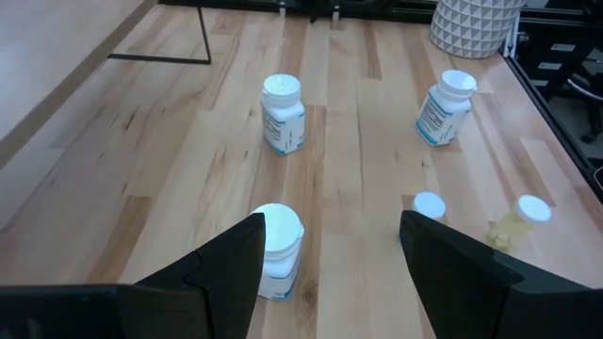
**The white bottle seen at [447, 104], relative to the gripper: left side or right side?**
right

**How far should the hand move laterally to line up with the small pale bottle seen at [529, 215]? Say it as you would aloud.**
right by eighteen centimetres

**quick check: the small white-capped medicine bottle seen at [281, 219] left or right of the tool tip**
left

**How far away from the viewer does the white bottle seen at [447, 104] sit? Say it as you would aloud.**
thirty-six centimetres

